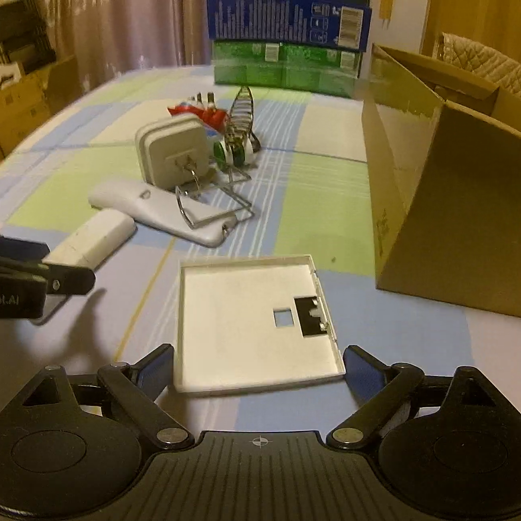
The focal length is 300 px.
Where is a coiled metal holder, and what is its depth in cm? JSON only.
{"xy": [241, 108], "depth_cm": 29.2}
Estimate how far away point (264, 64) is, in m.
0.438
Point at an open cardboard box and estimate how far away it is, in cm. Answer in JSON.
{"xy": [461, 192], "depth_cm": 12.3}
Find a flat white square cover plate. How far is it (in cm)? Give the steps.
Location: (253, 321)
Endpoints: (176, 327), (331, 323)
Size in pixels = sqrt((331 - 176)**2 + (327 - 323)**2) = 155 px
True size ~ 9.2 cm
Distance from the camera = focal length * true size / size in pixels = 300 * 9.2 / 155 = 17.8 cm
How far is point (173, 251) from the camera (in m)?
0.214
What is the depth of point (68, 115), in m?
0.442
